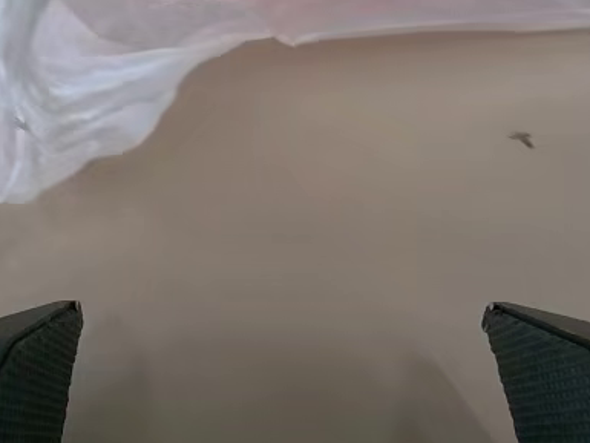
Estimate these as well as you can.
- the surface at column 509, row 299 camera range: 12 centimeters
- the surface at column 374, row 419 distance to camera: 10 centimeters
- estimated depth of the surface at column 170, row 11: 16 centimeters
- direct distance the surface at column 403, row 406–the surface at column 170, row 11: 12 centimeters
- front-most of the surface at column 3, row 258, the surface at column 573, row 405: the surface at column 573, row 405
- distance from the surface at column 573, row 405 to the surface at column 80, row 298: 8 centimeters
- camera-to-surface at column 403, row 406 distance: 10 centimeters
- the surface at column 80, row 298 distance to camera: 11 centimeters
